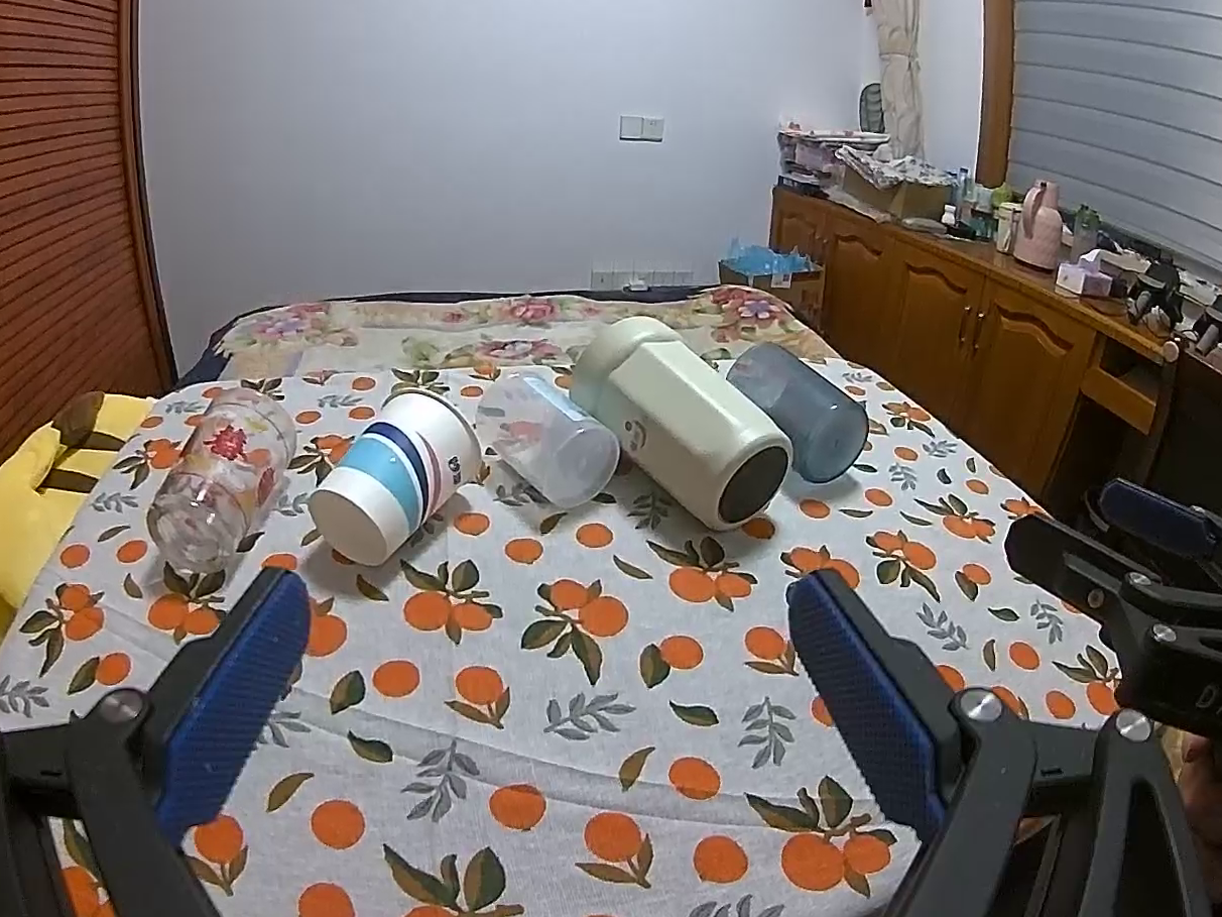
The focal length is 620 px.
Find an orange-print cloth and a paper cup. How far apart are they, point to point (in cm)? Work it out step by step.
Orange-print cloth: pixel (555, 771), depth ~ 21.1 cm
Paper cup: pixel (414, 452), depth ~ 31.7 cm
Difference in the image plane ~ 13.8 cm
Depth difference = 31.7 - 21.1 = 10.6 cm
Total distance = sqrt(difference in the image plane**2 + depth difference**2) = sqrt(13.8**2 + 10.6**2) = 17.4 cm
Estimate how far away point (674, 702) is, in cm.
24.3
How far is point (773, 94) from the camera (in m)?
2.166
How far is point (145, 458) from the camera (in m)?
0.382
